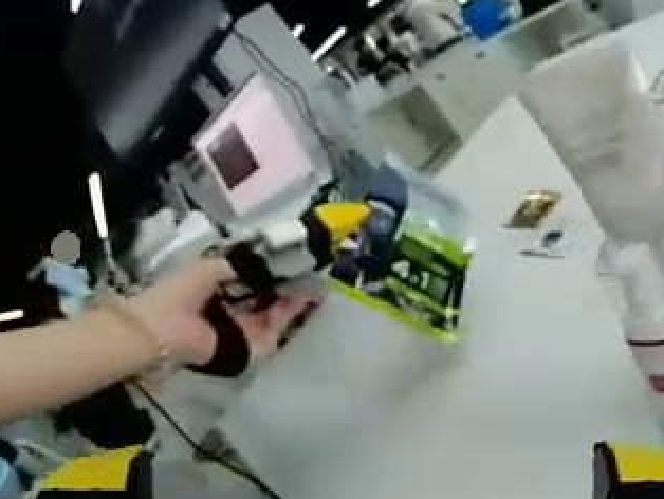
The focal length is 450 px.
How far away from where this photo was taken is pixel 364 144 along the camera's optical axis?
12.365ft

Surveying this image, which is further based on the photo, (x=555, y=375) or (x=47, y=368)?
(x=555, y=375)

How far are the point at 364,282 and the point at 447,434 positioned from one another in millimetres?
146

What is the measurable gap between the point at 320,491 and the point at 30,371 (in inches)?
9.93

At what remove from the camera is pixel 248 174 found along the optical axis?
93.8 cm

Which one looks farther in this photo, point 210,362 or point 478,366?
point 478,366

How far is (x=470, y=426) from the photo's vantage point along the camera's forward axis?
0.30 meters

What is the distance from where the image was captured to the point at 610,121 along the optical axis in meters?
0.15

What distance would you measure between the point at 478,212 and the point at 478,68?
234.1cm

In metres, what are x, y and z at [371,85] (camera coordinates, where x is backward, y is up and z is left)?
(-3.809, 1.465, -0.330)

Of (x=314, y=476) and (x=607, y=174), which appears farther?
(x=314, y=476)

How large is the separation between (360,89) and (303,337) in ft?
11.49

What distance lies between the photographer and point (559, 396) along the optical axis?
25.9 cm

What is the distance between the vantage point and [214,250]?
0.34 m

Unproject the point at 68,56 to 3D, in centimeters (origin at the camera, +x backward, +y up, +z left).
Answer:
(-91.1, 48.3, 67.1)

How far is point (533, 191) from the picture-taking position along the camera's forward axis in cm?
52.2

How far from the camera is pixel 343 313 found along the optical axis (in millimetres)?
627
